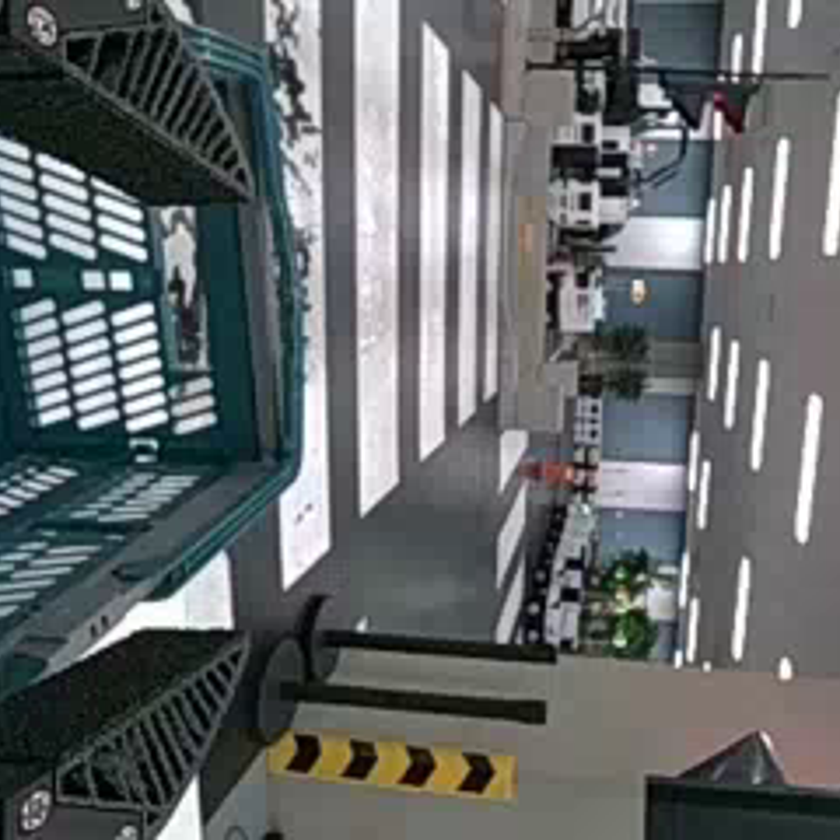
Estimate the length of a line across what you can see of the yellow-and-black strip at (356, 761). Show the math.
True span ≈ 78.0 cm
Endpoints: (272, 752), (512, 778)
Apparent span = √((512 − 272)² + (778 − 752)²) = 241 px
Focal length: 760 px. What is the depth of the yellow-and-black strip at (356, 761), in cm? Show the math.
Distance from the camera = focal length × true span / apparent span = 760 × 78.0 / 241 = 246.0 cm
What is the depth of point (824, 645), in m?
5.567
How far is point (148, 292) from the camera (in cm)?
37.0
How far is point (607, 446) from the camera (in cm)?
1390.1
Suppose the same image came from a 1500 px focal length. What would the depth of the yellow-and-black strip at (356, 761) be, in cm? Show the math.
Distance from the camera = focal length × true span / apparent span = 1500 × 78.0 / 241 = 485.5 cm
